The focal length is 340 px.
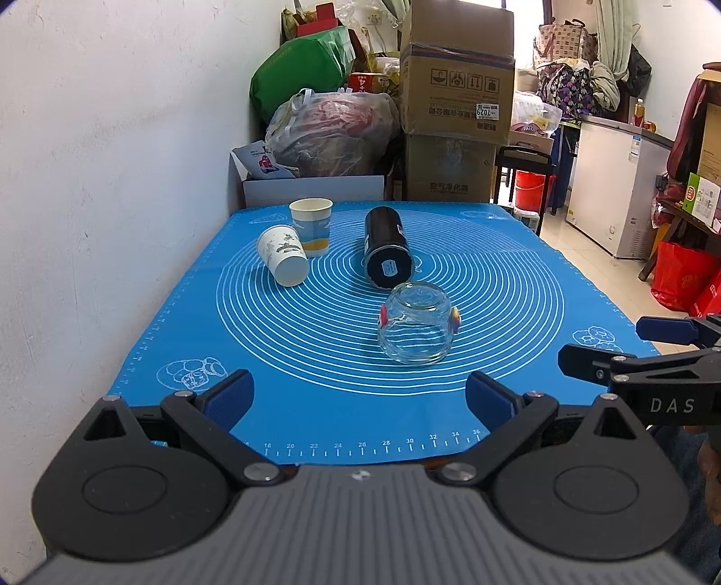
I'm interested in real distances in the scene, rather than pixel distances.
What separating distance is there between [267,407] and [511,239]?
545 millimetres

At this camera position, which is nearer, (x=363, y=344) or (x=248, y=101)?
(x=363, y=344)

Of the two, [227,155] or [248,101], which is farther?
[248,101]

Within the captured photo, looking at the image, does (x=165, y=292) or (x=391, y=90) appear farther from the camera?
(x=391, y=90)

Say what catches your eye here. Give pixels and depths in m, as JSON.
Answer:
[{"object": "green bag", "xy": [302, 77], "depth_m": 0.776}, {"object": "white wall", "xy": [113, 158], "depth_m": 0.304}, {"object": "blue mat", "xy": [316, 360], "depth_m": 0.332}, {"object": "black cylinder cup", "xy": [388, 252], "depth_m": 0.422}, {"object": "white freezer", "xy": [609, 189], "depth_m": 1.610}, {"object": "white paper cup", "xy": [284, 261], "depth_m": 0.430}]

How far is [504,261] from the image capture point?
52.7cm

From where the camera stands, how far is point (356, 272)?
490 millimetres

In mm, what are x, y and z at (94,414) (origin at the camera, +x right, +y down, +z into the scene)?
(-78, 35, 70)

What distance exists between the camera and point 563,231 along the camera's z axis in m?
1.96

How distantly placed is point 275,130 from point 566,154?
2.26 metres

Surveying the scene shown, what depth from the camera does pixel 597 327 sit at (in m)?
0.37

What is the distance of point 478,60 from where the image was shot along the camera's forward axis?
0.59 m

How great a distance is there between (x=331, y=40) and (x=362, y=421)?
101.2cm

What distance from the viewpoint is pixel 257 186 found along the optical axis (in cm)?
78.0

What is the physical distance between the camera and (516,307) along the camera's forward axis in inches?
16.24

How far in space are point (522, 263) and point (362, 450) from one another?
1.400 feet

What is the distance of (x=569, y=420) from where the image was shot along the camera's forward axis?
79mm

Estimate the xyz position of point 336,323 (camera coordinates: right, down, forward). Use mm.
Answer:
(-31, 35, 386)
